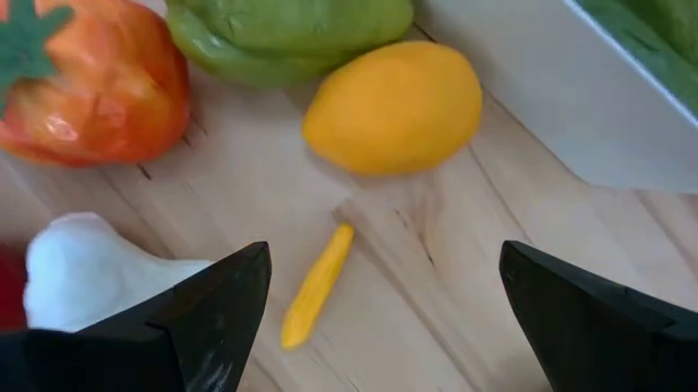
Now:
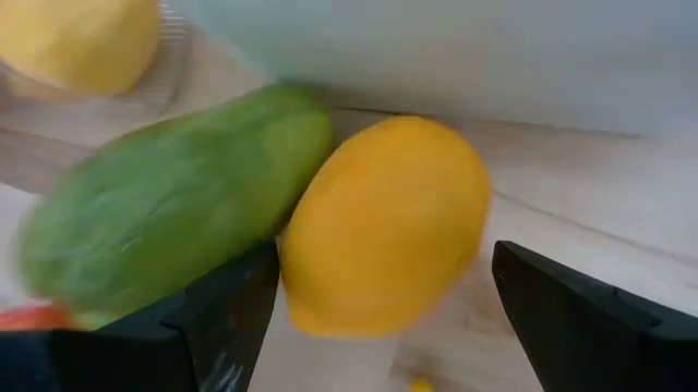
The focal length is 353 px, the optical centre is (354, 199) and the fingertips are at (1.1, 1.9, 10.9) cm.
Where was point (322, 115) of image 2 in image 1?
[410, 16]
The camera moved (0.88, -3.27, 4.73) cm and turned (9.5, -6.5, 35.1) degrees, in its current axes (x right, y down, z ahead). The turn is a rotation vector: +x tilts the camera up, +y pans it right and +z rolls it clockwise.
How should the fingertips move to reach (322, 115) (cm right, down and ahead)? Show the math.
Match in image 1: (410, 16)
Lens distortion: small
With the camera's turn undone = (410, 16) rotated by (-9.5, 6.5, -35.1) degrees = (351, 71)
Disparity in y = 71 - 115 = -44 px
Pixels from centre = 71 - 199 = -128 px
Depth = (focal length · move down - pixels from centre · move ahead) / disparity = (353 · (-3.27) - (-128) · 4.73) / (-44) = (-1154.31 - (-605.44)) / (-44) = -548.87 / (-44) = 12.5 cm
Right of the camera = (x - centre x) · depth / focal length = (322 - 354) · 12.5 / 353 = -1.1 cm
Down from the camera = (y - centre y) · depth / focal length = (115 - 199) · 12.5 / 353 = -3.0 cm
Offset = (right, down, depth) - fingertips = (-1.1, -3.0, 12.5) - (1.1, 1.9, 10.9) = (-2.2, -4.9, 1.6) cm
Is that point where the fingertips would close? no
